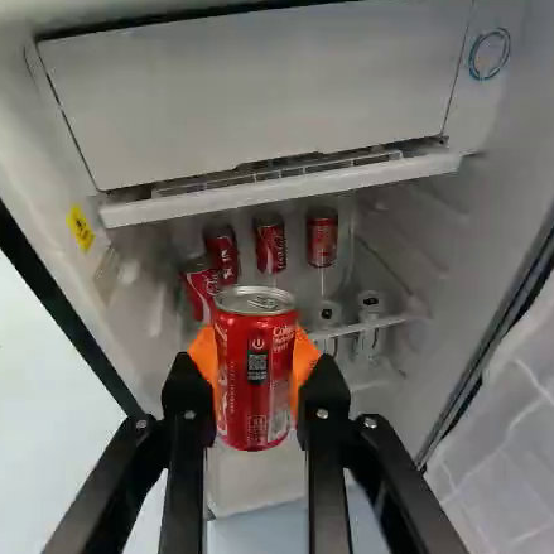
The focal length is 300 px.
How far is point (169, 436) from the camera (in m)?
0.122
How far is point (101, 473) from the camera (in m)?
0.102
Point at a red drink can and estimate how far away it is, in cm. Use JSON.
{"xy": [268, 225], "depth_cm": 52.0}
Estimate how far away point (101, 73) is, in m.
0.213
